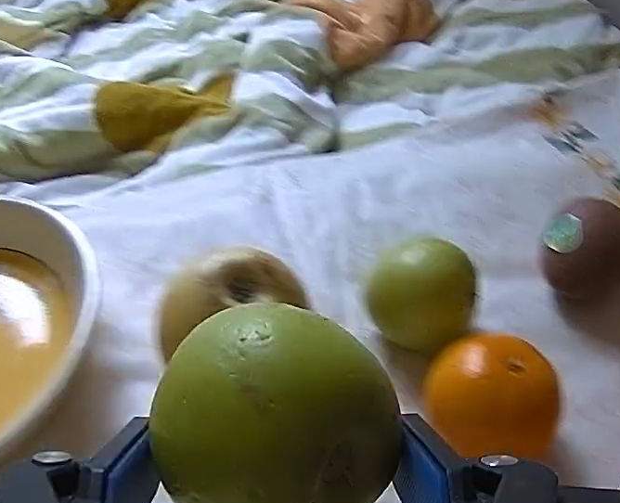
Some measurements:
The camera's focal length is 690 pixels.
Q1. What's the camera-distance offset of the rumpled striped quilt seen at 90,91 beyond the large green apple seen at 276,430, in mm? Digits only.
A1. 653

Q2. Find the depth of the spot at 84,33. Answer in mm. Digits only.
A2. 1027

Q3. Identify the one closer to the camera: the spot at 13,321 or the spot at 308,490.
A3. spot at 308,490

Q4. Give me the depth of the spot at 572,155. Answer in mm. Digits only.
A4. 433

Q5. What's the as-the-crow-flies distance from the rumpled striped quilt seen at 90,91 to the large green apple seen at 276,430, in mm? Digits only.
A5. 733

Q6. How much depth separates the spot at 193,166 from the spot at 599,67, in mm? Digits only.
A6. 227

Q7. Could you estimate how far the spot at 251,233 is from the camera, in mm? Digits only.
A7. 387

